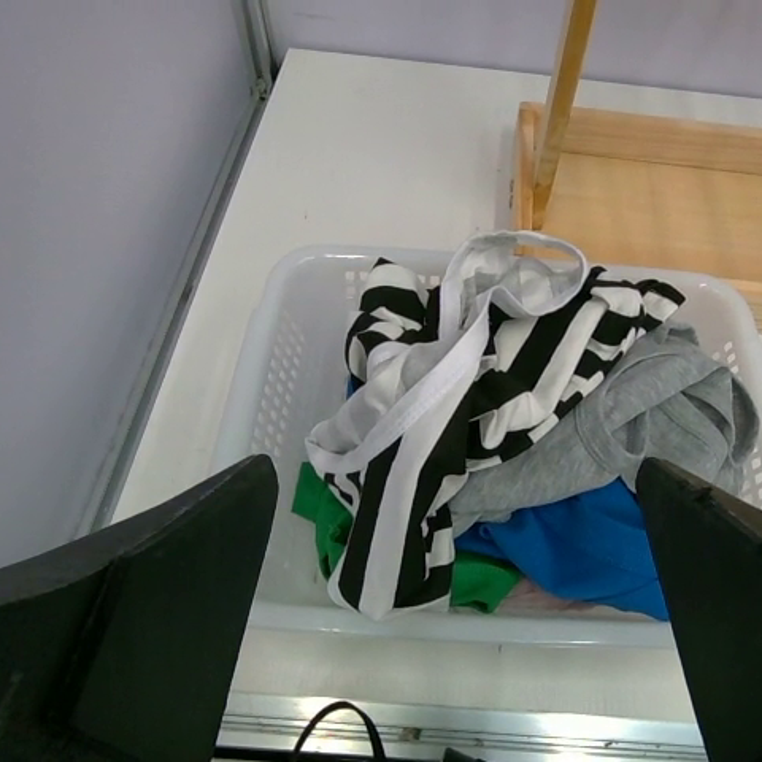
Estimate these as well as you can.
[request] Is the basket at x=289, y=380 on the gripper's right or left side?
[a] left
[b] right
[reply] a
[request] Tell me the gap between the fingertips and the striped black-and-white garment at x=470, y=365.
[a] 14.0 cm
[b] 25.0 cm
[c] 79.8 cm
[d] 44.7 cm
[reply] a
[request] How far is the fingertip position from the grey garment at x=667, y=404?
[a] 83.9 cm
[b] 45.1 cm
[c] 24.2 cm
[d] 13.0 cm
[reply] c
